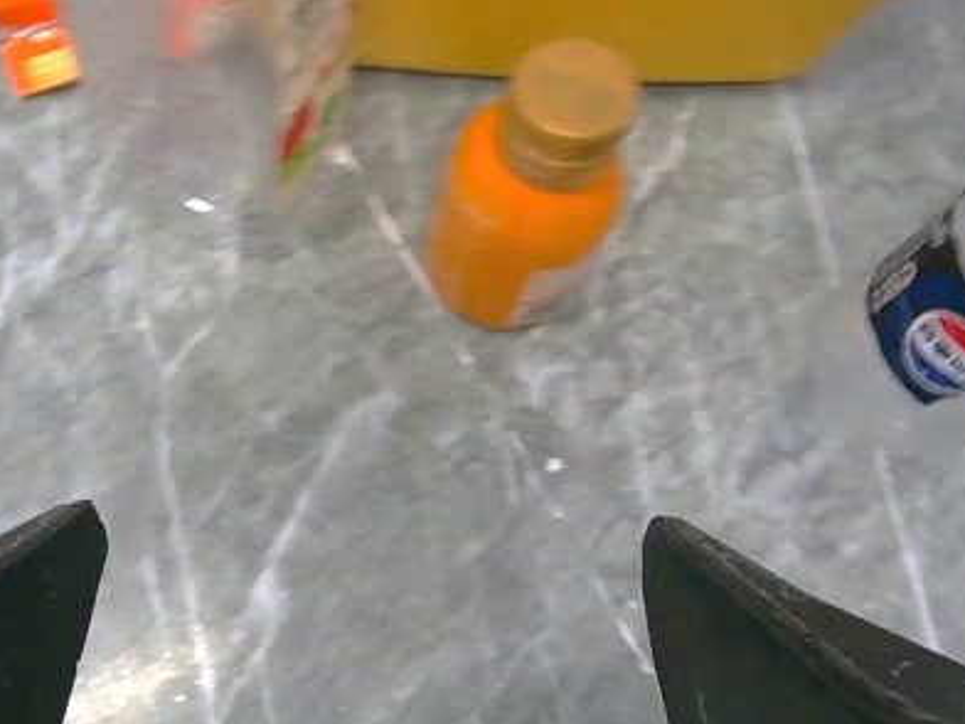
Width-wise, the bottle near (535, 183) comes in at 2.3 inches.
